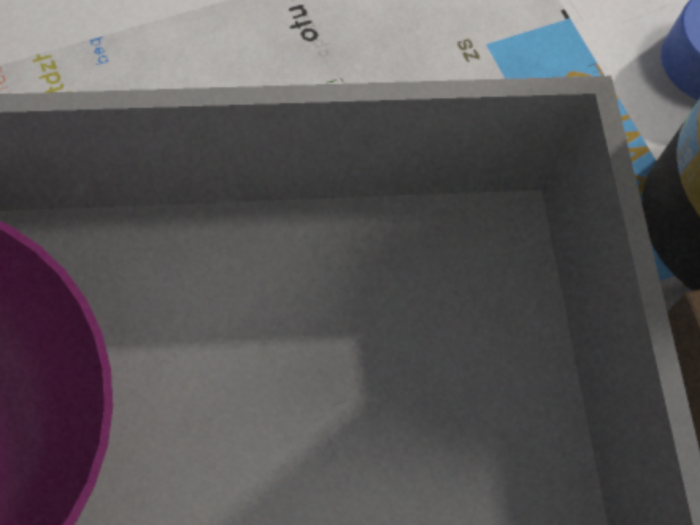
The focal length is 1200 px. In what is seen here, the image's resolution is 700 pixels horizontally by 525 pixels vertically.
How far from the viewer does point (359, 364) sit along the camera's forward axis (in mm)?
471

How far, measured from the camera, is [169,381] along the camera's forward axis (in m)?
0.457

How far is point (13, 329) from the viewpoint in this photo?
17.38 inches

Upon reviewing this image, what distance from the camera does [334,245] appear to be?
493 mm

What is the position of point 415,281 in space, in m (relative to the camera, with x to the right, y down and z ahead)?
(0.026, 0.008, 0.490)

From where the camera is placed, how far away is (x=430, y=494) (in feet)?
1.482

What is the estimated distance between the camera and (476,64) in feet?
1.788

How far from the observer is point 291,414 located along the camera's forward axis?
1.503 feet

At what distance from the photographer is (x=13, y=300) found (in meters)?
0.439

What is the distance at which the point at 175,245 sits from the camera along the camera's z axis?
483mm
